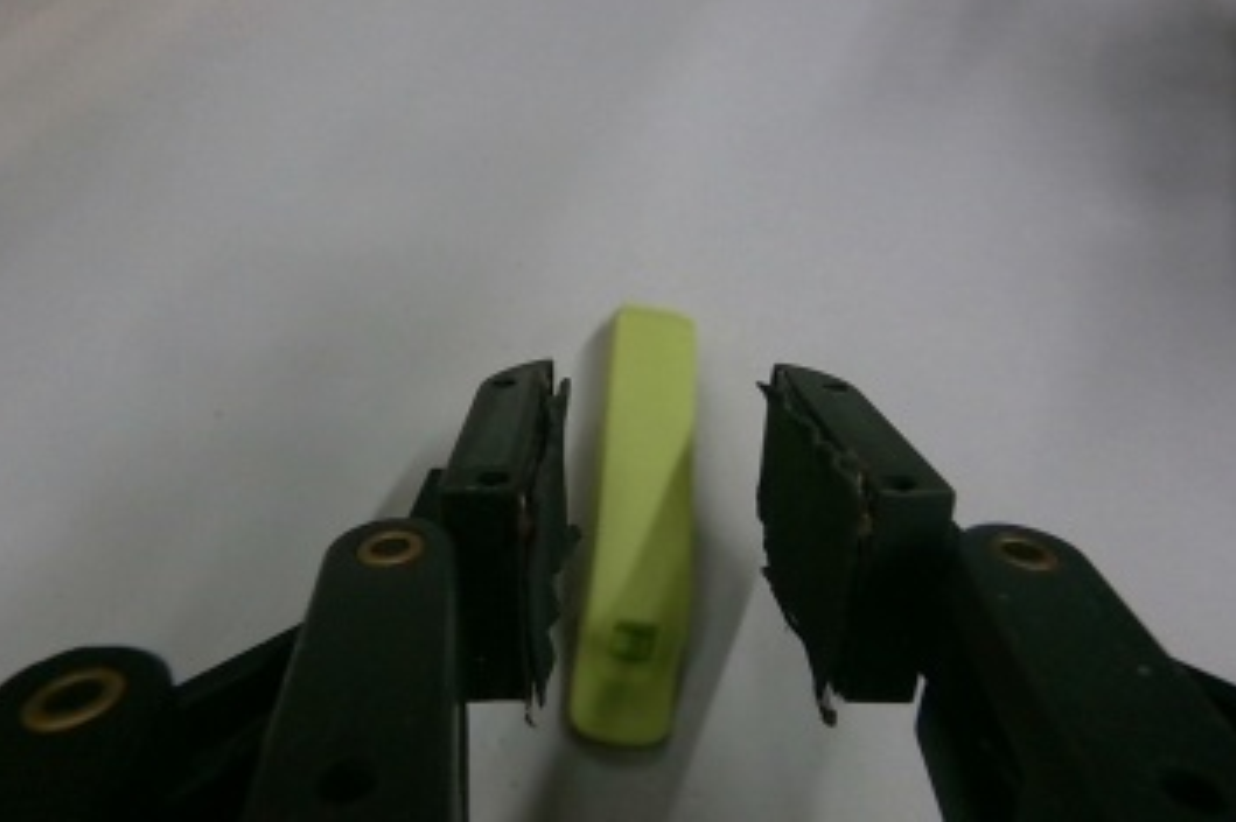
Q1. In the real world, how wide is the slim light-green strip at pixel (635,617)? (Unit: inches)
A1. roughly 0.5 inches

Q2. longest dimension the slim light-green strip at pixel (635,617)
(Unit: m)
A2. roughly 0.063 metres

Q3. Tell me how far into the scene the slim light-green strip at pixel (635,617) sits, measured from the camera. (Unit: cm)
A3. roughly 9.6 centimetres

